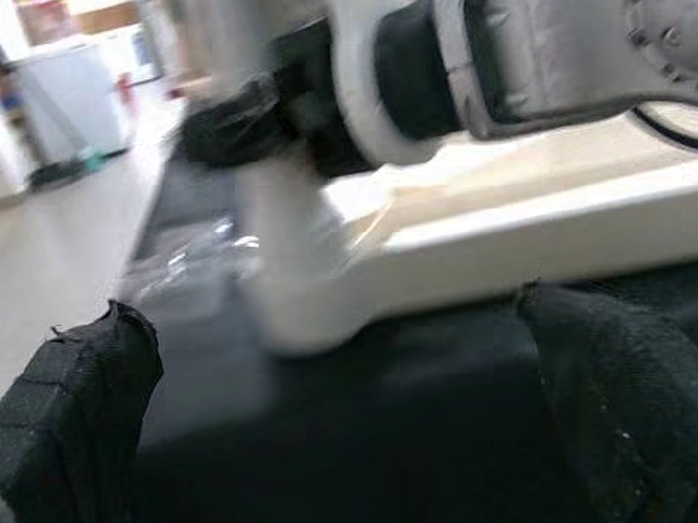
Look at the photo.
Say how far pixel [459, 381] is from pixel [132, 373]. Report lengths in millimeters. Roughly is fine. Number only.
192
Find the difference in distance from the camera, pixel [193, 356] versus pixel [212, 109]. Report lengths in millimeters. Roughly is fine. Number only.
83
Depth check: which is nearer the camera, pixel [249, 88] or pixel [654, 41]?
pixel [654, 41]
What is the depth value of pixel [132, 373]? Report lengths in millimeters. Roughly is fine. Number only.
91
How far away from the viewer does pixel [206, 13] sit? Report lengths in millimeters. Roughly is fine. Number only.
229
how far is pixel [206, 13] from pixel [212, 109] in real life
Report lengths in millimeters. Roughly is fine. Number only.
41
dist pixel [654, 41] to pixel [249, 88]? Report lengths in millimeters. Roughly is fine. Number only.
132
